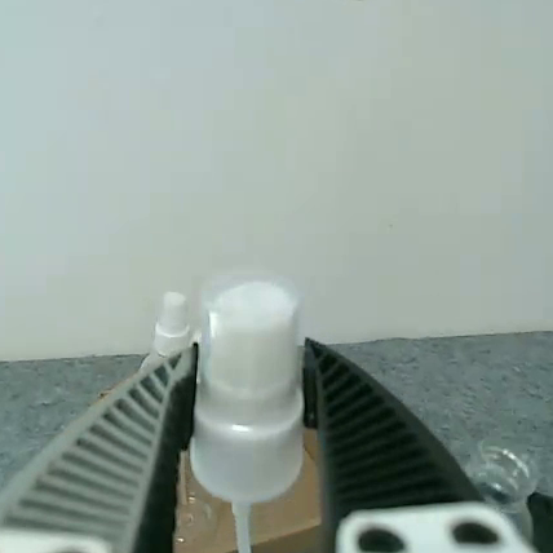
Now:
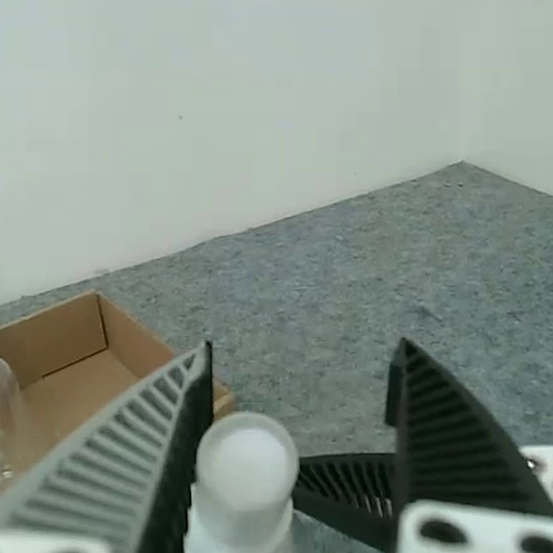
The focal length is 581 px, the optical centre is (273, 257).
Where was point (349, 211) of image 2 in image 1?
[532, 345]
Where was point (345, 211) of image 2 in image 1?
[528, 344]
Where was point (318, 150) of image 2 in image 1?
[513, 279]
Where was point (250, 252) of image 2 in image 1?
[424, 361]
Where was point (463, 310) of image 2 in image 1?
out of view
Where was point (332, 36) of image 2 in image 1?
[552, 178]
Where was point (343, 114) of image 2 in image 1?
[546, 250]
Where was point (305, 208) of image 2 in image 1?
[486, 331]
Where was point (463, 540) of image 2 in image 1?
on the gripper
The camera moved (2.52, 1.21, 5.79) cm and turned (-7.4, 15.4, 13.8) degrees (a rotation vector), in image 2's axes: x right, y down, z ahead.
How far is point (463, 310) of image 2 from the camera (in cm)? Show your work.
In image 1: out of view, so can't triangulate
Depth by eye ≈ 50.6 cm
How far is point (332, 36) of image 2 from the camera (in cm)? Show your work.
In image 1: (552, 178)
Lens distortion: small
Corrected for the turn = (552, 178) rotated by (7.4, -15.4, -13.8) degrees = (351, 66)
Parallax in y = 66 − 36 = 30 px
Pixels from centre = 66 − 257 = -191 px
Depth = (focal length × move down − pixels from centre × move ahead) ÷ parallax = (581 × 1.21 − (-191) × 5.79) ÷ 30 = (703.01 − (-1105.89)) ÷ 30 = 1808.9 ÷ 30 = 60.3 cm
